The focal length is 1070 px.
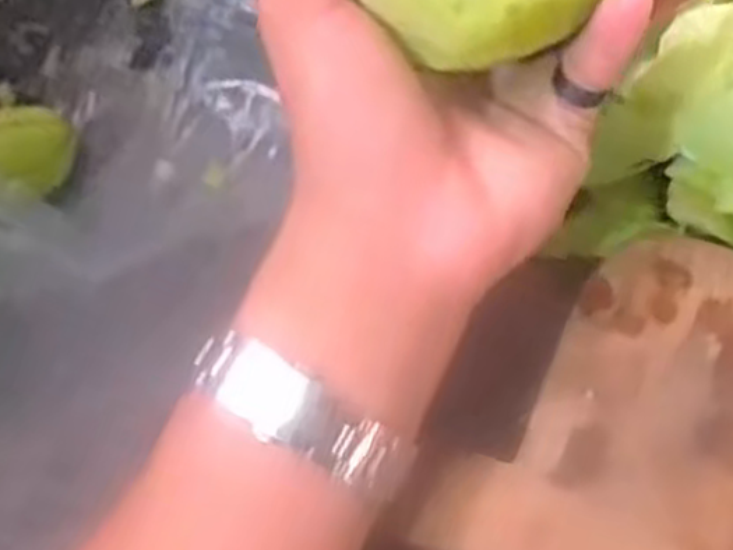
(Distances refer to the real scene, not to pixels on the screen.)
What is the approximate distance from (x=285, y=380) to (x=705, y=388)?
0.14 meters

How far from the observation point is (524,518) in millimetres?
335

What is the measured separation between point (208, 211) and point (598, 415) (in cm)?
17.3

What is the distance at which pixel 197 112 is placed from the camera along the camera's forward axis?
18.15 inches

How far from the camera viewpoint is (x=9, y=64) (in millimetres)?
497

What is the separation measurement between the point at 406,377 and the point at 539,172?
7.3cm

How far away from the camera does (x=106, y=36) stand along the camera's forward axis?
497mm

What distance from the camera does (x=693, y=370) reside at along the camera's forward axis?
1.149 feet

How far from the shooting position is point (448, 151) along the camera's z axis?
0.32 meters

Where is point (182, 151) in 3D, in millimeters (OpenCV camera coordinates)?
(-70, -48, 456)

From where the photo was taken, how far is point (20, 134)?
17.31 inches

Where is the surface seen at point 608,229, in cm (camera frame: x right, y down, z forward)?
(9.2, -1.7, 39.7)

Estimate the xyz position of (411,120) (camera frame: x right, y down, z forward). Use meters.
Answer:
(0.015, -0.044, 0.314)

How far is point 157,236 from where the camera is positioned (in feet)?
1.39

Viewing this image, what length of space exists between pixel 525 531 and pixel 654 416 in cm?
5.8

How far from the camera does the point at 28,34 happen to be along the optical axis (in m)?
0.50
